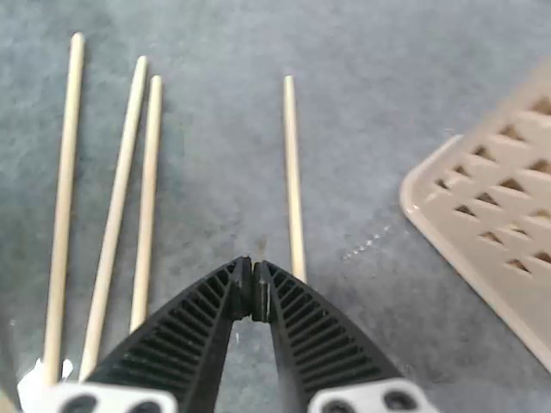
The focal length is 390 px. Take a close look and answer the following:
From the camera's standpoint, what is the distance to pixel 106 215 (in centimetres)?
18.8

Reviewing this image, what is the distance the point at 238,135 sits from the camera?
0.21 m

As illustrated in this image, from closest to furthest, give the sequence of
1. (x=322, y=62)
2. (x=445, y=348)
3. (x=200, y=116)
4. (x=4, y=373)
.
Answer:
(x=4, y=373) < (x=445, y=348) < (x=200, y=116) < (x=322, y=62)

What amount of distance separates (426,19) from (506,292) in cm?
18.4

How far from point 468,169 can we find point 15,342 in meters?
0.20

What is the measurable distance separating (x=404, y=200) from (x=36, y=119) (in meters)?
0.20

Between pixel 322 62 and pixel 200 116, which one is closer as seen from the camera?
pixel 200 116

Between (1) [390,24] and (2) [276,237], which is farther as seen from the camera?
(1) [390,24]

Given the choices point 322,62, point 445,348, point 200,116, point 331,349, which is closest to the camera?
point 331,349

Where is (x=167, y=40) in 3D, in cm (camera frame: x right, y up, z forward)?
(-6.8, 9.7, 22.7)

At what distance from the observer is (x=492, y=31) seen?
0.874ft

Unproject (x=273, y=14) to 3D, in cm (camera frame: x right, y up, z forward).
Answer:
(-0.7, 12.2, 24.6)

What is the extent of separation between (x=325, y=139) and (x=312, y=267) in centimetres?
7.3

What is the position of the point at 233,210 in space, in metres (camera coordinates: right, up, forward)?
(-0.026, -0.002, 0.197)

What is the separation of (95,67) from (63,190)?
7.4cm

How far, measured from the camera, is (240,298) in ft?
0.39

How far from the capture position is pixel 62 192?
18.7cm

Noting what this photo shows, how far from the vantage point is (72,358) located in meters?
0.17

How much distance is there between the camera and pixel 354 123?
0.23 metres

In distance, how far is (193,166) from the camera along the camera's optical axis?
202 mm

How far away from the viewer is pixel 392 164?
0.22m

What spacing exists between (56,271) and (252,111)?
0.13 meters

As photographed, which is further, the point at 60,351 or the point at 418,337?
the point at 418,337
